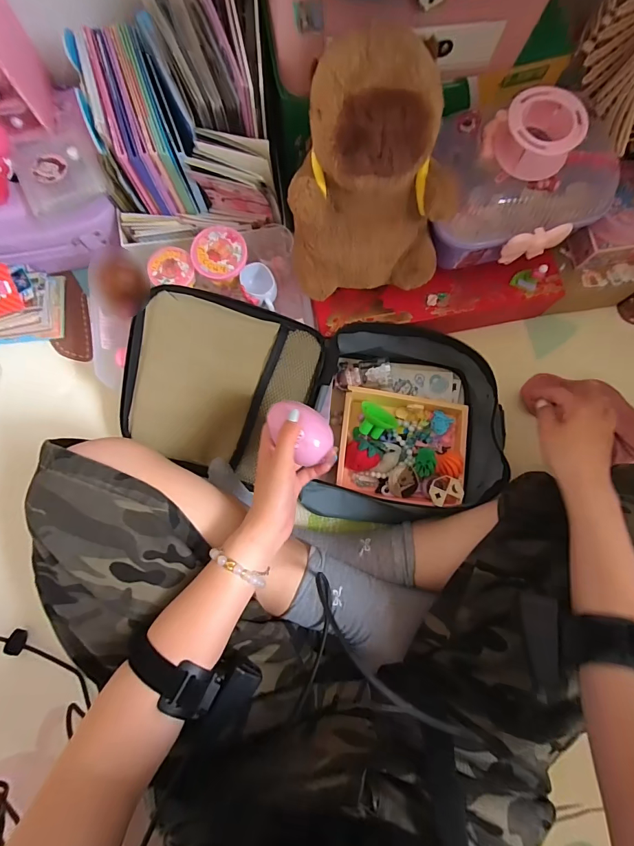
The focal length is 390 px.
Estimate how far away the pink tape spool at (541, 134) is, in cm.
37.6
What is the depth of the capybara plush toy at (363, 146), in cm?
37.6
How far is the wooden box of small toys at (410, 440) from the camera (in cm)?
52.0
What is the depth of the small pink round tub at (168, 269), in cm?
47.7
